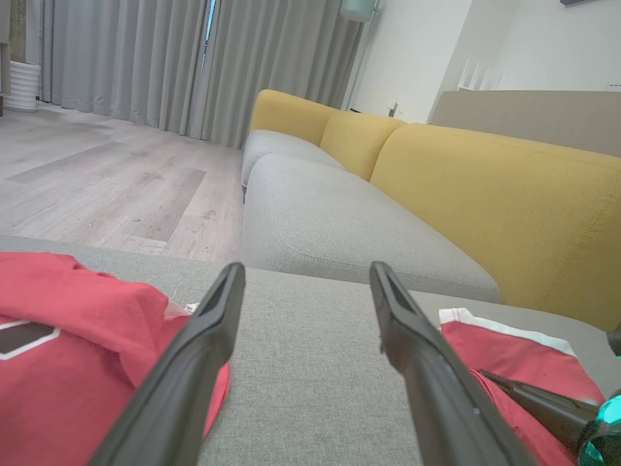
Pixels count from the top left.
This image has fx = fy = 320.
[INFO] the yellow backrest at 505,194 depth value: 0.84 metres
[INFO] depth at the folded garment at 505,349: 0.29 metres
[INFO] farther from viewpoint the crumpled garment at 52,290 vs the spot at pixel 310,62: the spot at pixel 310,62
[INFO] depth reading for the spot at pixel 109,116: 3.10 metres
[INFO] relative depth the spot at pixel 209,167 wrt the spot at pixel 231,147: -0.97 metres
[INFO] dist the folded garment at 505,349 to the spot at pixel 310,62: 3.53 metres
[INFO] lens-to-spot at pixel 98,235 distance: 1.05 metres
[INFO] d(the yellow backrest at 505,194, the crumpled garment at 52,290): 0.95 metres
